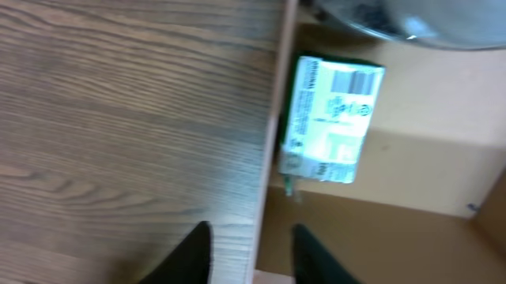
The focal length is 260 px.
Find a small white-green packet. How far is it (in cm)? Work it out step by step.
Pixel: (333, 94)
Endpoints: (312, 177), (342, 60)
Size in the image = √((342 - 312)² + (177 - 60)²) = 121 px
True size ≈ 8.0 cm
Distance = focal length × true size / size in the image = 260 × 8.0 / 121 = 17.2 cm
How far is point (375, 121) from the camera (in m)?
0.194
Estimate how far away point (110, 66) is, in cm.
20.4
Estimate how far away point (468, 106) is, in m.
0.181
